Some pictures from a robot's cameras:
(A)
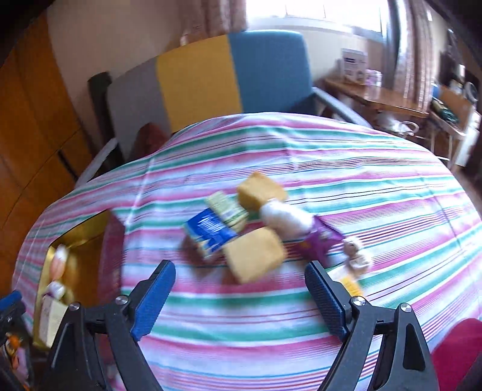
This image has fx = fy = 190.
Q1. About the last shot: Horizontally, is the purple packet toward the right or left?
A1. right

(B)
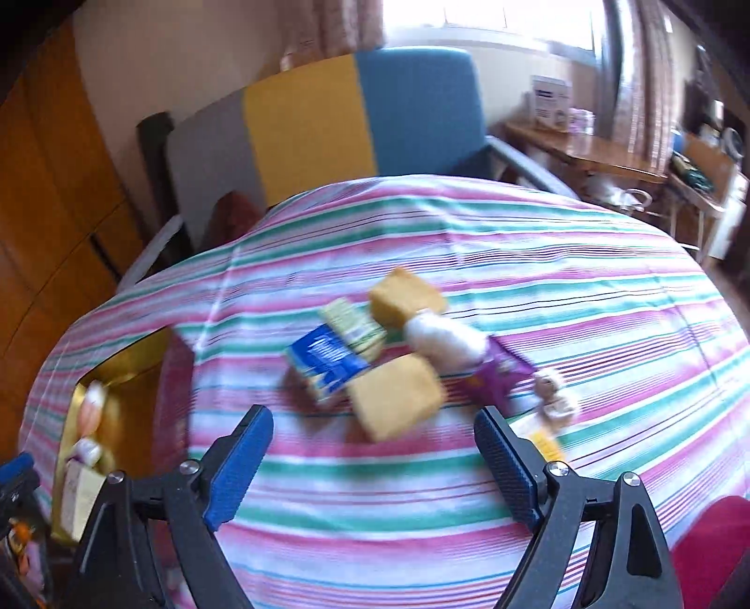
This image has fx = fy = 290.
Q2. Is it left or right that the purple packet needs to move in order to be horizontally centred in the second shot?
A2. left

